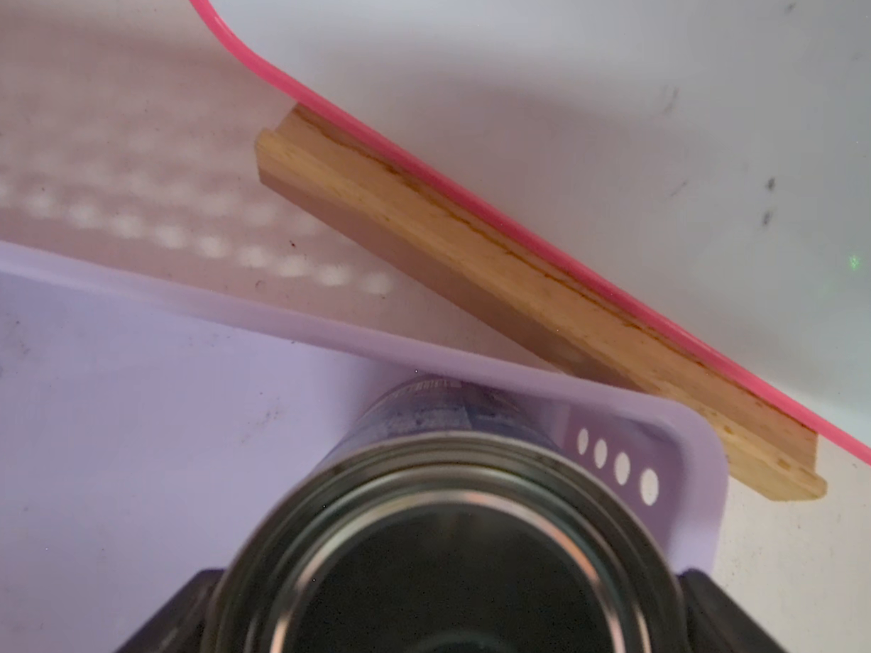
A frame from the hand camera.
* **end effector lateral offset to the wooden stand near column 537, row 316:** 0.02 meters right
* **Image-frame vertical shift to point the jaws at the wooden stand:** up
